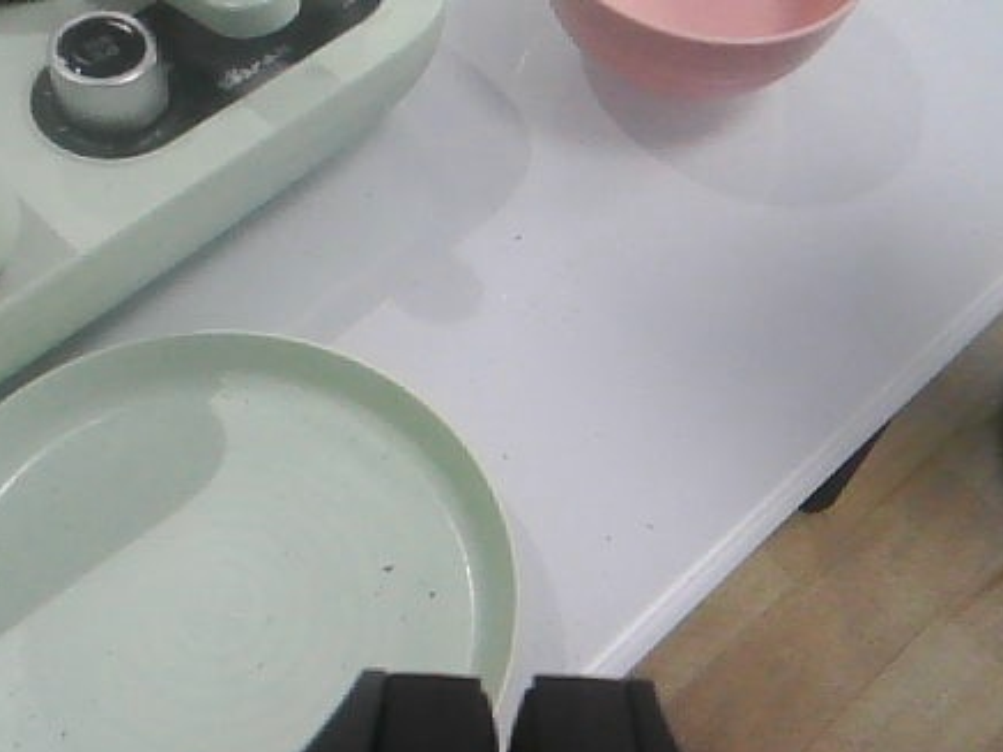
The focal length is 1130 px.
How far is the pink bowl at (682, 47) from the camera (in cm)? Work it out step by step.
Actual size ~ 9.2 cm
Edges: (578, 48), (817, 48)
Size in the image = 817 - 578 = 239 px
Distance from the camera = focal length * actual size / size in the image = 1130 * 9.2 / 239 = 43.5 cm
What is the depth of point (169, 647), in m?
0.342
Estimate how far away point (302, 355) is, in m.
0.376
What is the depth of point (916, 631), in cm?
127.4
